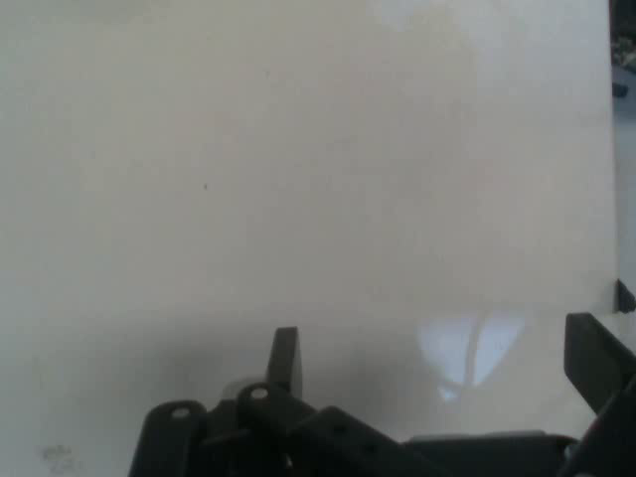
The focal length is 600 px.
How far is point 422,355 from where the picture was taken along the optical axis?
31.1 cm

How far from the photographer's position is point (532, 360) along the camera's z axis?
1.019 feet

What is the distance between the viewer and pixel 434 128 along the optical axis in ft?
0.962

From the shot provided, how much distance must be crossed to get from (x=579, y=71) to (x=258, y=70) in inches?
6.02

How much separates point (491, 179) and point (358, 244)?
73 millimetres

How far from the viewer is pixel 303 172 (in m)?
0.296

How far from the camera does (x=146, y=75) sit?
0.288 m

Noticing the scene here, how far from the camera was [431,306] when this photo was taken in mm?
307

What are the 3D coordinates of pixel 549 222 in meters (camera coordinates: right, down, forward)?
(0.114, -0.008, 0.300)

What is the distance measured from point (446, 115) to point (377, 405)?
152 millimetres

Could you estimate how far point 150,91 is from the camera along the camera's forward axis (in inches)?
11.37

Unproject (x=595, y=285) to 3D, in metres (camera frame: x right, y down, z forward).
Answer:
(0.139, 0.024, 0.305)

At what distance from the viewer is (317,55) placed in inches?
11.31

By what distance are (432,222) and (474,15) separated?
9.9cm

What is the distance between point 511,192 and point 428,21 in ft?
0.300

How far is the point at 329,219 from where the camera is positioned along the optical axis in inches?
11.81

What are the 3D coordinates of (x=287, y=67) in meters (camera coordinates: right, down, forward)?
(-0.015, -0.082, 0.288)

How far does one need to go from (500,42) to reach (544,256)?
0.107 metres
